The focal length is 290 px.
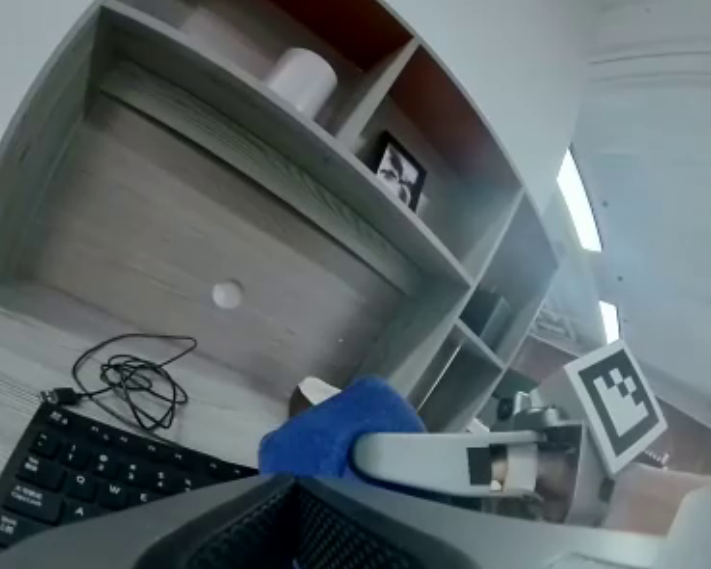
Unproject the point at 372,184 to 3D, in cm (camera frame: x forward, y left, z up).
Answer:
(36.1, -2.3, 12.3)

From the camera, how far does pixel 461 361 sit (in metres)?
0.711

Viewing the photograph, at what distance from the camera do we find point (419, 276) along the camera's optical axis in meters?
0.586

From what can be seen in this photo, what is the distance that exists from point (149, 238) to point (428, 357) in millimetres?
473

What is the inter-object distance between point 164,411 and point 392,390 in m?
0.218

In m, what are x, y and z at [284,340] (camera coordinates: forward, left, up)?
(0.489, 0.124, -0.097)

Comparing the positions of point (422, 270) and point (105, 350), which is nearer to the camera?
point (105, 350)

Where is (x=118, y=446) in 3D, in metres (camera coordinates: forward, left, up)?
(0.123, 0.146, -0.099)

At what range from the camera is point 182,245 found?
1.229 ft

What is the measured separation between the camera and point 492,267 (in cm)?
74.7

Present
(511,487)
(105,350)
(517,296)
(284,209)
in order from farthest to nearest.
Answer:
(517,296)
(284,209)
(105,350)
(511,487)

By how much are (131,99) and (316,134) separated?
0.256 meters

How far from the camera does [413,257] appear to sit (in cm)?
54.1

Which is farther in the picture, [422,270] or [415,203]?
[422,270]

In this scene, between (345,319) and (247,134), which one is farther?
(345,319)

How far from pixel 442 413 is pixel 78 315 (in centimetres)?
75.2

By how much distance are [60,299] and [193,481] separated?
33.5cm

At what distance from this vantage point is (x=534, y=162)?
780 mm

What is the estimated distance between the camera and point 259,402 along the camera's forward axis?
0.387 meters

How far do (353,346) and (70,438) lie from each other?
0.494 m

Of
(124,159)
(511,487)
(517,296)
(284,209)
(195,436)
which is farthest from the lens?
(517,296)

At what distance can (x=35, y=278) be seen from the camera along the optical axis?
0.257 metres

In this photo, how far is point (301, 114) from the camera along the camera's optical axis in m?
0.297
